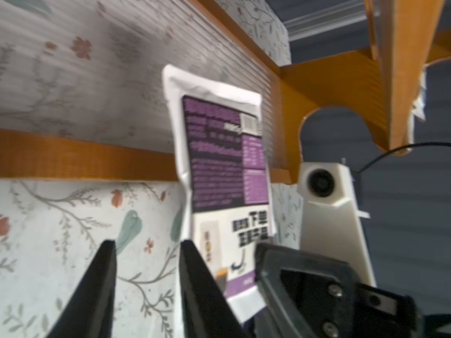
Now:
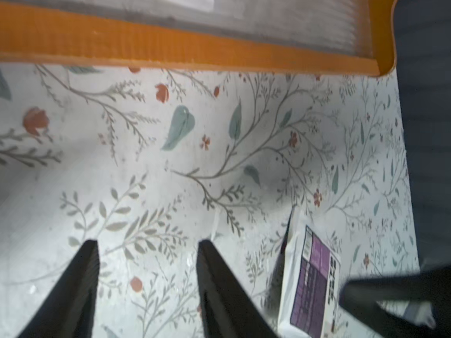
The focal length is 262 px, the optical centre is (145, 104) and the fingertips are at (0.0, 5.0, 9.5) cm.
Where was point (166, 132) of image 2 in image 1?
[116, 237]
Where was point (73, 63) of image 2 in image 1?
[47, 179]
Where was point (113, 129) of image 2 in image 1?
[68, 234]
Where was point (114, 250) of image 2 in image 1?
out of view
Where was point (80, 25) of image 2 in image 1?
[59, 147]
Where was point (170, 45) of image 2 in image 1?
[131, 163]
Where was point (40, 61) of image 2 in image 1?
[19, 179]
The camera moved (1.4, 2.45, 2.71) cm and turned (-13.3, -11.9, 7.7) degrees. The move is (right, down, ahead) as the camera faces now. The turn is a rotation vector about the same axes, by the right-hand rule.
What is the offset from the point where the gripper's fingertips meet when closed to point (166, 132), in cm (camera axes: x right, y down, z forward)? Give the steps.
Match in image 1: (116, 237)
Lens distortion: small, but non-square pixels can throw off triangulation
Depth ≈ 16.7 cm
Right of the camera = (x - centre x) · depth / focal length = (166 - 145) · 16.7 / 262 = 1.3 cm
Down from the camera = (y - centre y) · depth / focal length = (132 - 104) · 16.7 / 262 = 1.8 cm
Offset = (right, down, depth) - fingertips = (1.3, 1.8, 16.7) - (0.0, 5.0, 9.5) = (1.3, -3.2, 7.2) cm
Would closing now pinch that exact spot? no
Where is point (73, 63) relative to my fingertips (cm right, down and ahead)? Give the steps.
Match in image 1: (47, 179)
Lens distortion: small, but non-square pixels can throw off triangulation
Depth ≈ 11.4 cm
Right of the camera = (x - centre x) · depth / focal length = (73 - 145) · 11.4 / 262 = -3.1 cm
Down from the camera = (y - centre y) · depth / focal length = (63 - 104) · 11.4 / 262 = -1.8 cm
Offset = (right, down, depth) - fingertips = (-3.1, -1.8, 11.4) - (0.0, 5.0, 9.5) = (-3.1, -6.8, 1.9) cm
Would closing now pinch that exact spot? no
